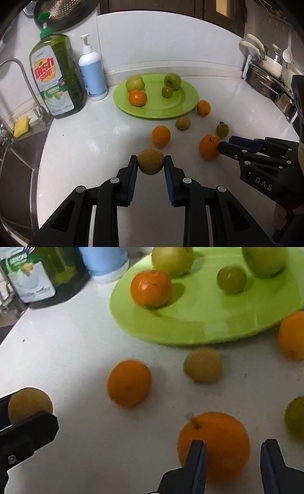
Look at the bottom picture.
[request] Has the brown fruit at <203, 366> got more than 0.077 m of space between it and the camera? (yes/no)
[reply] yes
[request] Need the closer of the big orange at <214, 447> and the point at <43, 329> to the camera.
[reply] big orange at <214, 447>
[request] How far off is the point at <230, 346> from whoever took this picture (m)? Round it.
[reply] 0.22
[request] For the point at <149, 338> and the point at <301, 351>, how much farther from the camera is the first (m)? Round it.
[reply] 0.06
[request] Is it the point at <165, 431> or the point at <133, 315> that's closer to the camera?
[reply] point at <165, 431>
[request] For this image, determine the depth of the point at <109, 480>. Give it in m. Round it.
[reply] 0.18
